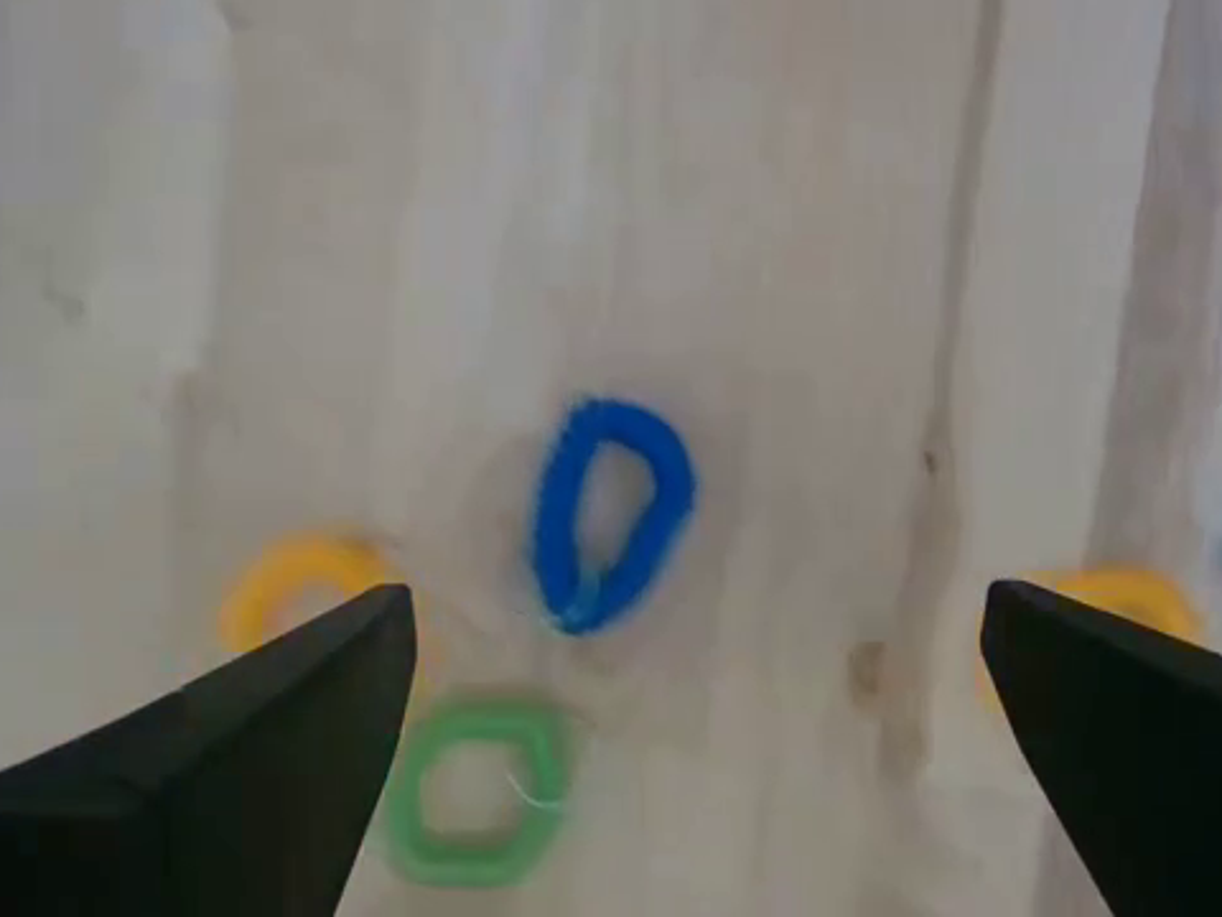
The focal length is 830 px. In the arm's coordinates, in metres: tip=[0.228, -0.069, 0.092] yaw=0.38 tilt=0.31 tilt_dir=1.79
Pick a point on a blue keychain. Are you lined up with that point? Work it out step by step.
Blue keychain: at (609, 510)
Where the gripper would land: (636, 527)
Gap right in the image ≈ -0.006 m
Gap up in the image ≈ 0.004 m
Image right, in the arm's axes = (cos(yaw), sin(yaw)) = (cos(0.38), sin(0.38)) = (0.929, 0.371)
Image up, in the arm's axes = (-sin(yaw), cos(yaw)) = (-0.371, 0.929)
Move = gap right · image right + gap up · image up = -0.006 · (0.929, 0.371) + 0.004 · (-0.371, 0.929) = (-0.007, 0.001) m
Target = tip + move = (0.228, -0.069) + (-0.007, 0.001) = (0.221, -0.068) m
Distance to move = √((-0.007)² + 0.001²) = 0.007 m
Lined up (within 0.02 m)? 0.007 < 0.02, so yes
